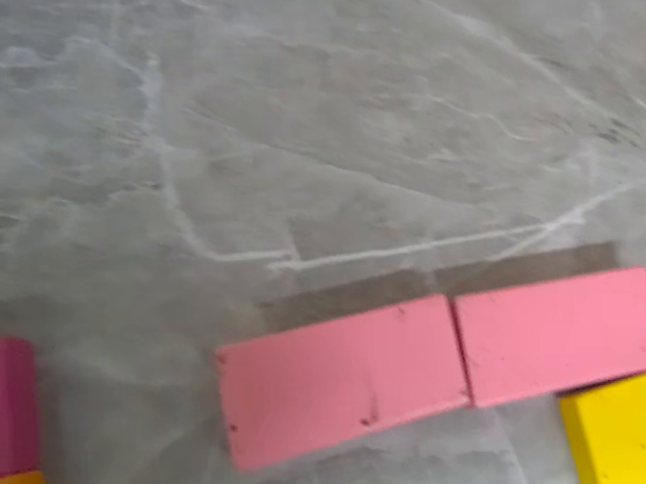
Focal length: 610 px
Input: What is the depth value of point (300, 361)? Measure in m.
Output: About 0.161 m from the camera.
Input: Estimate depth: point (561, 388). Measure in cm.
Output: Somewhere near 15.9 cm.
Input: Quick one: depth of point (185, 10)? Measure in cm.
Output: About 20.0 cm from the camera.
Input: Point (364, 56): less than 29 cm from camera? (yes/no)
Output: yes
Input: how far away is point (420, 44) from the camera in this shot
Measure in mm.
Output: Somewhere near 199 mm.
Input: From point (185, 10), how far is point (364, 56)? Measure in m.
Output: Close to 0.053 m.
